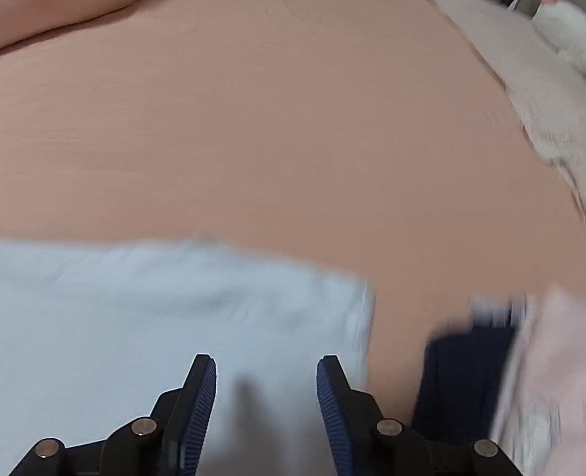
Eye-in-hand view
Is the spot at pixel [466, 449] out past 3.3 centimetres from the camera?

yes

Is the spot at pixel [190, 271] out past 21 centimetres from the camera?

no

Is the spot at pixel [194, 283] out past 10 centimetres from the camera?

yes

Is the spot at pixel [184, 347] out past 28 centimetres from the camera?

no

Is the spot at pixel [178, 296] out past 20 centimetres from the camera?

no

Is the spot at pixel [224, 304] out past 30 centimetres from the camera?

no

